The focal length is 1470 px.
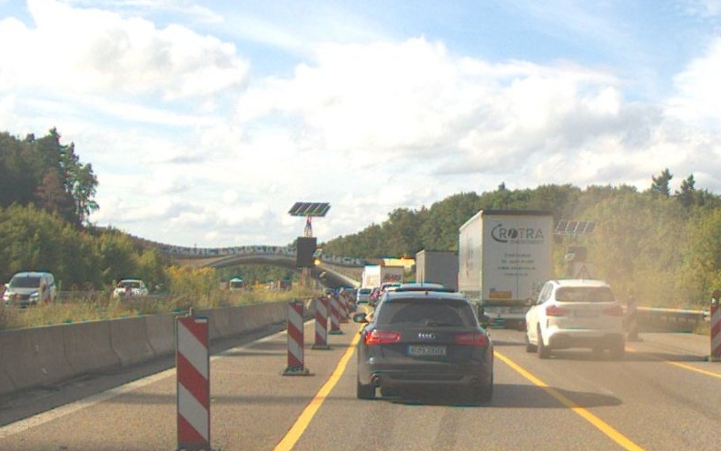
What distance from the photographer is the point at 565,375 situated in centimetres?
2565

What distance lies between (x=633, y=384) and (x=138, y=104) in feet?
42.6

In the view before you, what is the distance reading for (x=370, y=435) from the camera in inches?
593

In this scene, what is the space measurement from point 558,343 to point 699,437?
52.9 feet

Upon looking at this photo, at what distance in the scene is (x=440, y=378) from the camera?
18.8 meters

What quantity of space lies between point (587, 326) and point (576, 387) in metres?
8.53

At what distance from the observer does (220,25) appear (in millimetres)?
12609

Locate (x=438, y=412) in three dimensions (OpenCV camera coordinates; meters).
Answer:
(0.96, 2.20, 18.02)

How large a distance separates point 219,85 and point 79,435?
423 cm

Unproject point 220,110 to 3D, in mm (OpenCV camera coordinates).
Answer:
(-1189, -923, 12581)

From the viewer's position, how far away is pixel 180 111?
12.6m

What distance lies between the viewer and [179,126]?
41.5 ft

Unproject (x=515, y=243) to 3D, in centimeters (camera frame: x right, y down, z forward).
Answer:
(547, 61, 5152)

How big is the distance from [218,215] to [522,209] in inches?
1553

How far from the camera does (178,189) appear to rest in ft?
41.3

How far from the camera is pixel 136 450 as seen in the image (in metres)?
13.5

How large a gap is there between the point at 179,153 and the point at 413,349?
704cm

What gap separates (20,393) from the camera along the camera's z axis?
1992 cm
